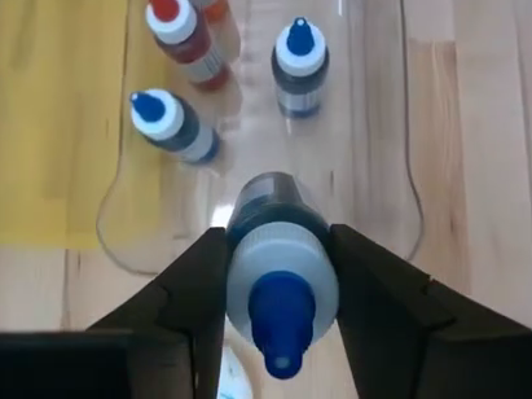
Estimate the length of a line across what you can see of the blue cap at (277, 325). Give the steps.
Actual span ≈ 1.2 cm
Edge pixels: (251, 325), (312, 325)
Span in pixels = 312 − 251 = 61 px
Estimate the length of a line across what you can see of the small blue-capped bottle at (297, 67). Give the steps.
Actual span ≈ 3.2 cm
Edge pixels: (272, 67), (328, 67)
Span in pixels = 328 − 272 = 56 px
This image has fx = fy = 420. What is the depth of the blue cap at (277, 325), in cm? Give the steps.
Depth = focal length × actual span ÷ span in pixels = 420 × 1.2 ÷ 61 = 8.3 cm
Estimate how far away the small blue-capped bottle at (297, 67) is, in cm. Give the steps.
Depth = focal length × actual span ÷ span in pixels = 420 × 3.2 ÷ 56 = 24.0 cm
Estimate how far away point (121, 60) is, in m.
0.36
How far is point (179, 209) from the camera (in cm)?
33.3
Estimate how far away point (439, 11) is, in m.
0.32
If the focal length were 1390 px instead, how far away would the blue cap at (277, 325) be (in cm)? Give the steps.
Depth = focal length × actual span ÷ span in pixels = 1390 × 1.2 ÷ 61 = 27.3 cm
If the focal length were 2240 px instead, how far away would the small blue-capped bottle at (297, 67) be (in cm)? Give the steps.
Depth = focal length × actual span ÷ span in pixels = 2240 × 3.2 ÷ 56 = 128.0 cm
